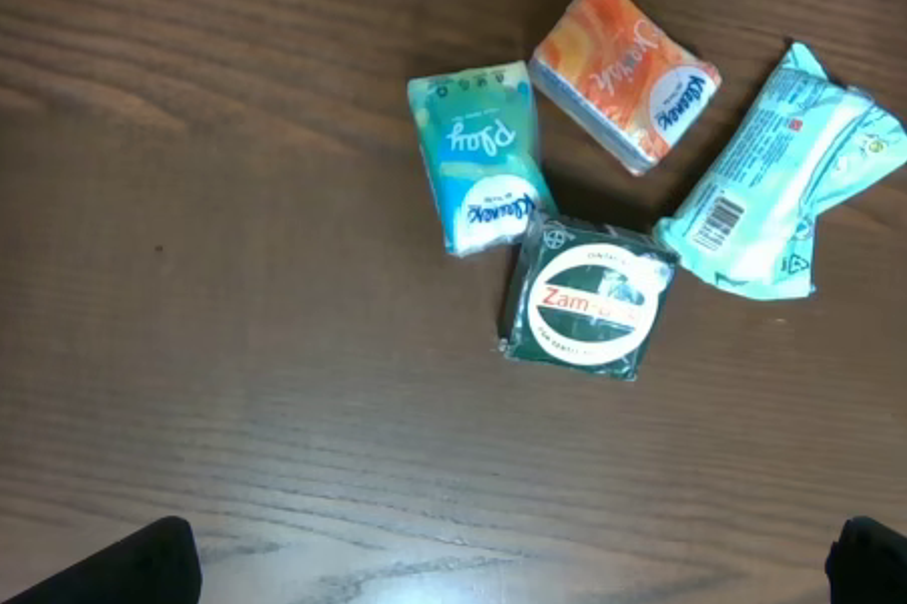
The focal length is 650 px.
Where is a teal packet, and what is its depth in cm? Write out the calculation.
Pixel: (819, 143)
Endpoints: (715, 284), (859, 91)
Size in the image = √((859 − 715)² + (284 − 91)²) = 241 px
True size ≈ 10.7 cm
Depth = focal length × true size / size in the image = 650 × 10.7 / 241 = 28.9 cm
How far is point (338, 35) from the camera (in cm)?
29.9
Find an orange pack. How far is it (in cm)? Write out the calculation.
Pixel: (629, 83)
Endpoints: (559, 23), (684, 129)
Size in the image = √((684 − 559)² + (129 − 23)²) = 164 px
True size ≈ 7.2 cm
Depth = focal length × true size / size in the image = 650 × 7.2 / 164 = 28.5 cm
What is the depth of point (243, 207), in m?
0.29
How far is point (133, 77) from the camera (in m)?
0.29
